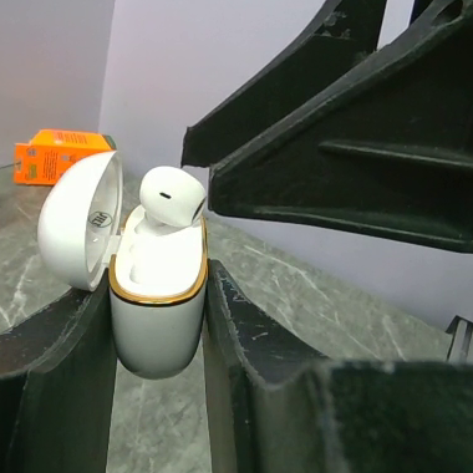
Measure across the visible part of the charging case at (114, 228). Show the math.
Physical size: about 5.0 cm
Edge pixels: (69, 169), (198, 336)
Apparent size = sqrt((198 - 69)^2 + (336 - 169)^2) = 211 px
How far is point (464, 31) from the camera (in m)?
0.120
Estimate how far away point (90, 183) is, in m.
0.113
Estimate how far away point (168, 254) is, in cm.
11.9
